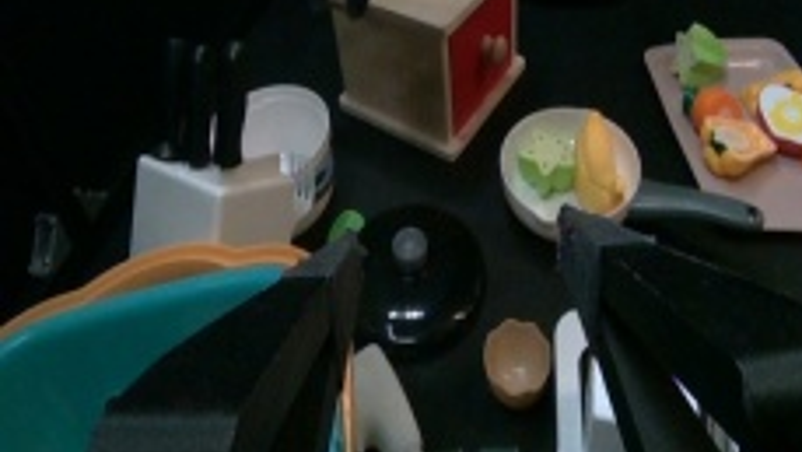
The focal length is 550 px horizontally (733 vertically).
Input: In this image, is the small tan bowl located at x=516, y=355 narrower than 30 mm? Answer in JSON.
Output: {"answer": false}
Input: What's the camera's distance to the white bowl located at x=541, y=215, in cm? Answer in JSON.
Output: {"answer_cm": 42}
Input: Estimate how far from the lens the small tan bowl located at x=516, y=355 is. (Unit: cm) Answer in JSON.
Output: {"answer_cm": 36}
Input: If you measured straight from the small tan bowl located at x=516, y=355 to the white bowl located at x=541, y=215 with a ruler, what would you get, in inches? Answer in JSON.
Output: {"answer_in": 4}
